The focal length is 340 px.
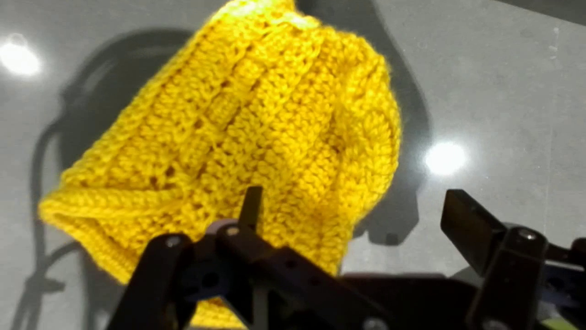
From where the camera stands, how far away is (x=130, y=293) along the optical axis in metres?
0.085

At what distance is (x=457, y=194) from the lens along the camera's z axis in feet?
0.494

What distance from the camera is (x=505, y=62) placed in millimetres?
261

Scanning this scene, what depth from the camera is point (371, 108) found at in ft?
0.572

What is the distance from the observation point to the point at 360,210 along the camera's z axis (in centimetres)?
18.3

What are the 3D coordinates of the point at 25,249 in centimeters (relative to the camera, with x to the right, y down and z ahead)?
(-15.9, 4.9, 19.9)

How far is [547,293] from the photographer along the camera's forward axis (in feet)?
0.375

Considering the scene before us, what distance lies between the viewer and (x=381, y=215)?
233 millimetres

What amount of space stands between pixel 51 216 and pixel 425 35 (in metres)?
0.266

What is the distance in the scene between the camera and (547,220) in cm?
25.1

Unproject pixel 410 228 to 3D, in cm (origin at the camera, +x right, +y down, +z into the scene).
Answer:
(8.1, 4.3, 23.5)

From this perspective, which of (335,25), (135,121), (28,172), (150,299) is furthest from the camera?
(335,25)

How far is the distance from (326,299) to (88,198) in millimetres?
127

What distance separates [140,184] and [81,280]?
3.50 inches

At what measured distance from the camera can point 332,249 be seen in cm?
16.9

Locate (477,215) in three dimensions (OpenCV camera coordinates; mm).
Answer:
(73, 20, 133)

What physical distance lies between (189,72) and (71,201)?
84 mm

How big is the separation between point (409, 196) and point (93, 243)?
0.642ft

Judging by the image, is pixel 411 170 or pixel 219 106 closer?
pixel 219 106

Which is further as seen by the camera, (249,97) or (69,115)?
(69,115)

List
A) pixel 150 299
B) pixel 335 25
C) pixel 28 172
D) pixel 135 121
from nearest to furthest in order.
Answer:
pixel 150 299 → pixel 135 121 → pixel 28 172 → pixel 335 25

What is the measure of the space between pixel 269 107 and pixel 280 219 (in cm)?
6.1
